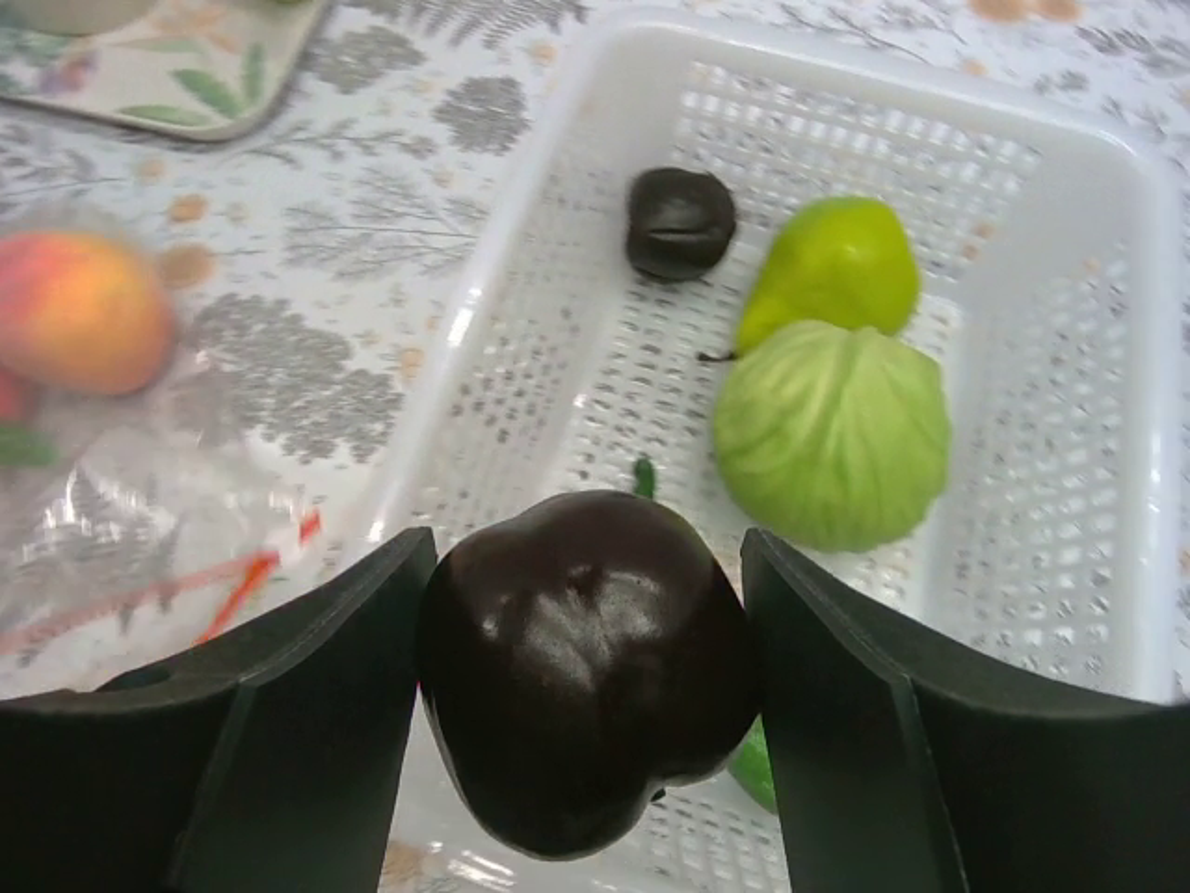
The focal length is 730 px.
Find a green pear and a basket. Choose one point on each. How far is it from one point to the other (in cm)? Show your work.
Green pear: at (839, 268), depth: about 32.5 cm
Basket: at (560, 354), depth: about 35.0 cm
Gap in the image plane: about 13.1 cm
Depth gap = 35.0 - 32.5 = 2.5 cm
Straight-line distance = sqrt(gap in the image plane^2 + depth gap^2) = sqrt(13.1^2 + 2.5^2) = 13.3 cm
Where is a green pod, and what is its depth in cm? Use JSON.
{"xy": [753, 767], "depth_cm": 29.5}
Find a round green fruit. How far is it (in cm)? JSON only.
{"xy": [832, 430], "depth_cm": 27.5}
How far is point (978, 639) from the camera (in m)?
0.306
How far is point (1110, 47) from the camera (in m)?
0.471
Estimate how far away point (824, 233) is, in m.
0.328
